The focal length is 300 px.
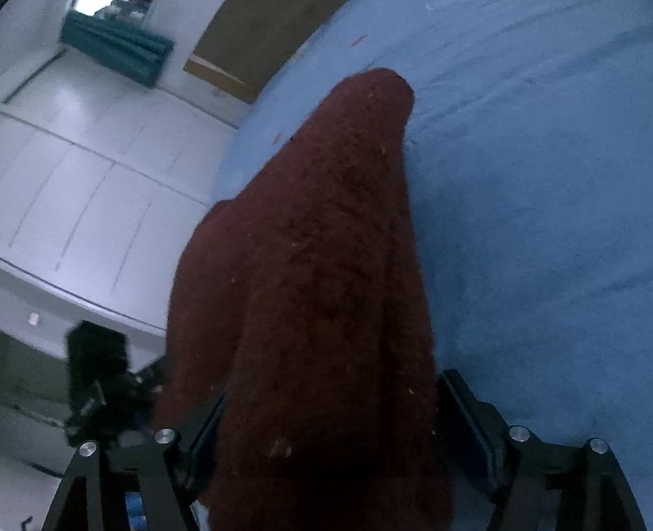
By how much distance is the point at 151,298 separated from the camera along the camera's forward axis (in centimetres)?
107.1

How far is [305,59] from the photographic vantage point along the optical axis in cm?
73.4

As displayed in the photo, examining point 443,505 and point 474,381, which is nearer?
point 443,505

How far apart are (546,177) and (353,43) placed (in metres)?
0.486

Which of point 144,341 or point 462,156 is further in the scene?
point 144,341

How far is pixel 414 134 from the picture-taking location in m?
0.178

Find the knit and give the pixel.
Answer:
[322,302]

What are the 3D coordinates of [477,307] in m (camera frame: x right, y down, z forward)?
(0.057, 0.015, 0.102)

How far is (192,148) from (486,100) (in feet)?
5.515

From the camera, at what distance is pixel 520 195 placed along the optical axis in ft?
0.340

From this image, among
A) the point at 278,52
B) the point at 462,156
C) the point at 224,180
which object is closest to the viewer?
the point at 462,156

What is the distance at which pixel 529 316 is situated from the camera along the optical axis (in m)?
0.084

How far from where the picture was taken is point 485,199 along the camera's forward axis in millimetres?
118

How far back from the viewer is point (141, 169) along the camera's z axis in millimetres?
1228

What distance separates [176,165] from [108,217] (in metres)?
0.476

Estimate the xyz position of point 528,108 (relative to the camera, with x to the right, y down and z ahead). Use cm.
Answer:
(10.0, -8.4, 11.2)

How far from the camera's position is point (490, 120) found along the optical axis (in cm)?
13.1

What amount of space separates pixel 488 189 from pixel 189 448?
0.150m
